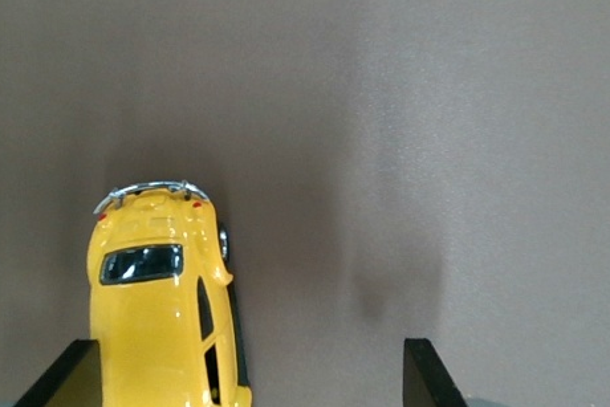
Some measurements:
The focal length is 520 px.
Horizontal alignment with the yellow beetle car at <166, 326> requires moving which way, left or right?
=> left
